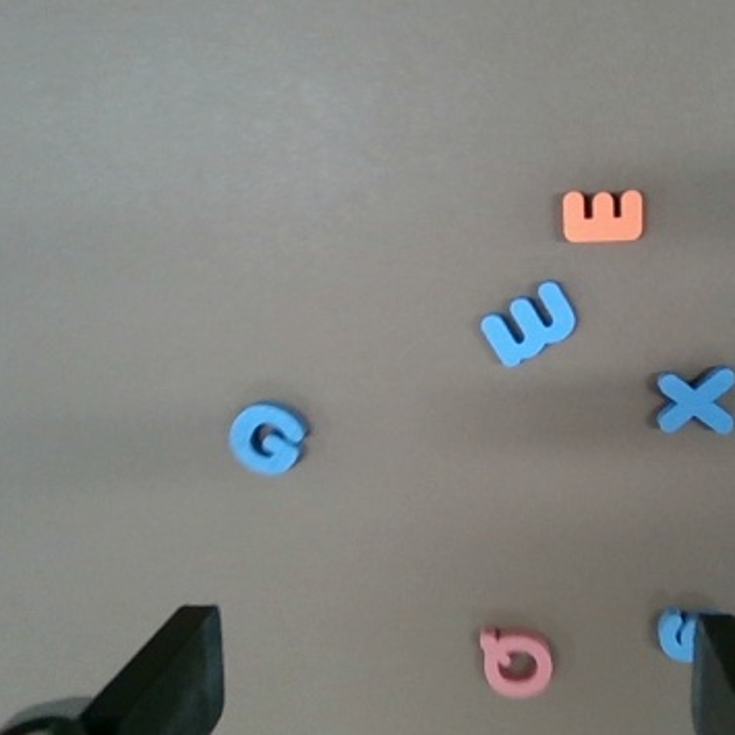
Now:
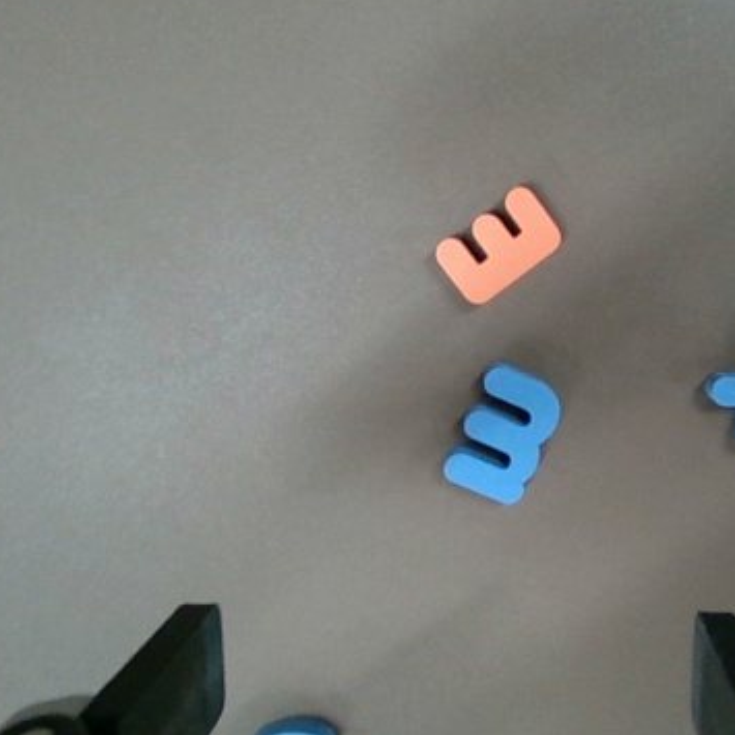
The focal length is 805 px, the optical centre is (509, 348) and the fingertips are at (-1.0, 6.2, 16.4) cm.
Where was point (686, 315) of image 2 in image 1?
[675, 329]
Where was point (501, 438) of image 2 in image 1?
[527, 324]
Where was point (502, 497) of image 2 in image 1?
[504, 359]
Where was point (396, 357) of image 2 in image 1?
[499, 238]
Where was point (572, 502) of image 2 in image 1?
[540, 390]
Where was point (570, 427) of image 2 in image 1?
[569, 345]
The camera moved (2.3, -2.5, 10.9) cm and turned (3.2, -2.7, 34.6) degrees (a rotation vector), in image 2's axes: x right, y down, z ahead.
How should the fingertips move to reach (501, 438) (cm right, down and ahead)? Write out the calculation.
Same point in image 1: (527, 324)
Lens distortion: small
Corrected for the turn = (527, 324) rotated by (-3.2, 2.7, -34.6) degrees = (559, 349)
Disparity in y = 349 − 438 = -89 px
Pixels from centre = 349 − 348 = 1 px
Depth = (focal length × move down − pixels from centre × move ahead) / disparity = (805 × (-2.5) − 1 × 10.9) / (-89) = (-2012.5 − 10.9) / (-89) = -2023.4 / (-89) = 22.7 cm
Right of the camera = (x − centre x) × depth / focal length = (501 − 509) × 22.7 / 805 = -0.2 cm
Down from the camera = (y − centre y) × depth / focal length = (438 − 348) × 22.7 / 805 = 2.5 cm
From the fingertips = (right, down, depth) − fingertips = (-0.2, 2.5, 22.7) − (-1.0, 6.2, 16.4) = (0.8, -3.7, 6.3) cm
Is that point where the fingertips would close? no
